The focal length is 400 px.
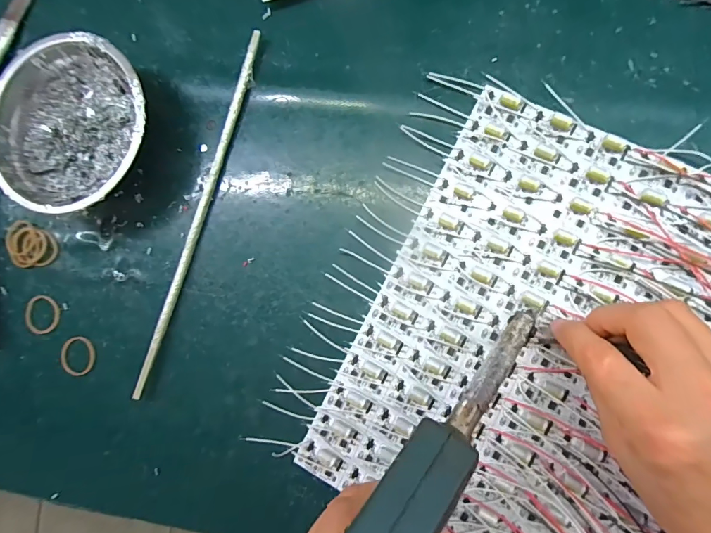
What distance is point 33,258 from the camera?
319mm

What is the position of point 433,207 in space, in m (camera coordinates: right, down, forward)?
(0.054, -0.040, 0.275)

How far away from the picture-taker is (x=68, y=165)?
31.7cm

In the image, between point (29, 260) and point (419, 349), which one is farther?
point (29, 260)

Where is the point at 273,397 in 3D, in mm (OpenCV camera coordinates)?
(-57, 92, 282)

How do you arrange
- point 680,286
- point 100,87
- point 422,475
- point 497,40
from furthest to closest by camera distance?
point 100,87
point 497,40
point 680,286
point 422,475

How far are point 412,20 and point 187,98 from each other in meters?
0.18

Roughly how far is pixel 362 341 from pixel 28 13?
391mm

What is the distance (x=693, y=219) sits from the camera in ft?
0.81

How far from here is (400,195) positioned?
0.28m

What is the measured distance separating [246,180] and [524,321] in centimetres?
21.1

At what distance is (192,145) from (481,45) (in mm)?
220

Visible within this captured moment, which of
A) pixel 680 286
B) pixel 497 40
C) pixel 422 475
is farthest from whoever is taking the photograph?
pixel 497 40

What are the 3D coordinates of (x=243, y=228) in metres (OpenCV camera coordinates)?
(-0.083, -0.028, 0.300)

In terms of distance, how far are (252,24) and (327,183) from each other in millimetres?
135

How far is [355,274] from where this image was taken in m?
0.28

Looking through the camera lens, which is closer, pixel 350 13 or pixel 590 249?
pixel 590 249

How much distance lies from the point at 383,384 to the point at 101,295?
0.732ft

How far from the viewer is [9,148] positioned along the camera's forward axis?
0.991 ft

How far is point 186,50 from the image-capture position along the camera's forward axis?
31.5 cm

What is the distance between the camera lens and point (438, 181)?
0.28 metres

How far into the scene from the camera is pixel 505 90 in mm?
270
